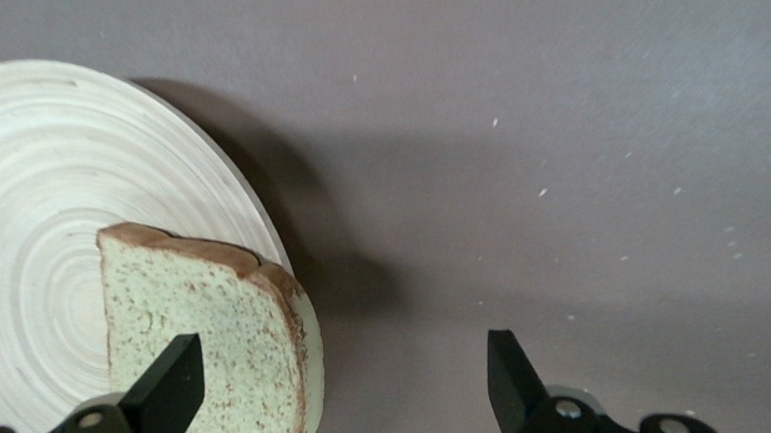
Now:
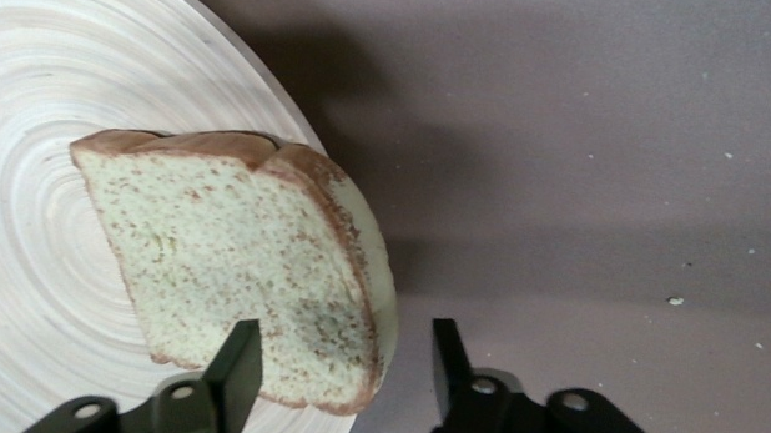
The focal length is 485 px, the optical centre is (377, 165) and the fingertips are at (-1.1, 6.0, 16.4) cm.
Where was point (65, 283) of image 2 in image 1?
[47, 341]
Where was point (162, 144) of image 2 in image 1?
[175, 244]
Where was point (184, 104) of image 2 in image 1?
[195, 216]
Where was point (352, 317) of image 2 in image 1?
[290, 396]
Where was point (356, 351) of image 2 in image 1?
[288, 424]
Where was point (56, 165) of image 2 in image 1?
[76, 241]
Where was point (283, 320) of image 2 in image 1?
[237, 393]
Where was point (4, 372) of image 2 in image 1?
out of view
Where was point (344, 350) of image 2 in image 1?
[279, 422]
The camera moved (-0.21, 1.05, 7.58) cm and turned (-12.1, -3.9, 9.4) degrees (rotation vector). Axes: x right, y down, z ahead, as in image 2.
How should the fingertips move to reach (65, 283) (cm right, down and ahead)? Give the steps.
Same point in image 1: (47, 341)
Lens distortion: small
Without the rotation = (47, 341) rotated by (12.1, 3.9, -9.4) degrees = (132, 271)
Disparity in x = 132 − 65 = 67 px
Pixels from centre = 132 − 377 = -245 px
Depth = (focal length × move right − pixels from centre × move ahead) ÷ disparity = (485 × (-0.21) − (-245) × 7.58) ÷ 67 = (-101.85 − (-1857.1)) ÷ 67 = 1755.25 ÷ 67 = 26.2 cm
Right of the camera ≈ -17.1 cm
Down from the camera ≈ 6.5 cm
From the fingertips = (right, down, depth) − fingertips = (-17.1, 6.5, 26.2) − (-1.1, 6.0, 16.4) = (-16.0, 0.5, 9.8) cm
If I closed now, would that point be between the fingertips? no
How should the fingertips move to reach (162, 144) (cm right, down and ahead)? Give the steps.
Same point in image 1: (175, 244)
Lens distortion: small
Without the rotation = (175, 244) rotated by (12.1, 3.9, -9.4) degrees = (223, 168)
Disparity in x = 223 − 162 = 61 px
Pixels from centre = 223 − 377 = -154 px
Depth = (focal length × move right − pixels from centre × move ahead) ÷ disparity = (485 × (-0.21) − (-154) × 7.58) ÷ 61 = (-101.85 − (-1167.32)) ÷ 61 = 1065.47 ÷ 61 = 17.5 cm
Right of the camera = (x − centre x) × depth ÷ focal length = (162 − 377) × 17.5 ÷ 485 = -7.8 cm
Down from the camera = (y − centre y) × depth ÷ focal length = (144 − 165) × 17.5 ÷ 485 = -0.8 cm
From the fingertips = (right, down, depth) − fingertips = (-7.8, -0.8, 17.5) − (-1.1, 6.0, 16.4) = (-6.7, -6.8, 1.1) cm
If I closed now, would that point be between the fingertips? no
